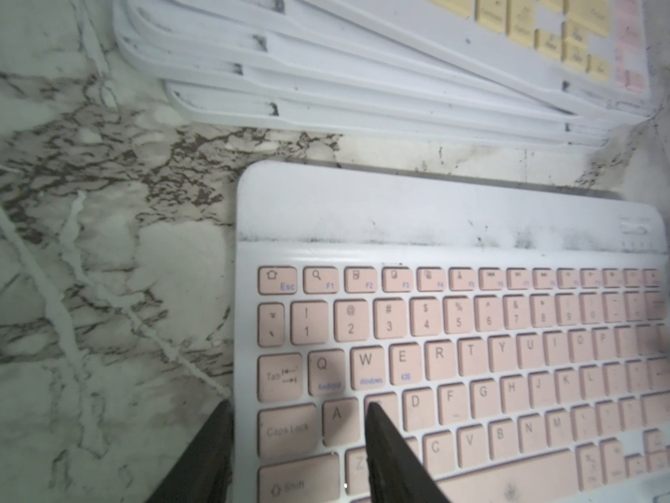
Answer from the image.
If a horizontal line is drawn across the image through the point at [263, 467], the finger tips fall above it.
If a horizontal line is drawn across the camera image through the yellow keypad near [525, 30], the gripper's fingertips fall below it.
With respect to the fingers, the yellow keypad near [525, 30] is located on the right.
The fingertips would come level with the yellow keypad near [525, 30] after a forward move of 3.3 in.
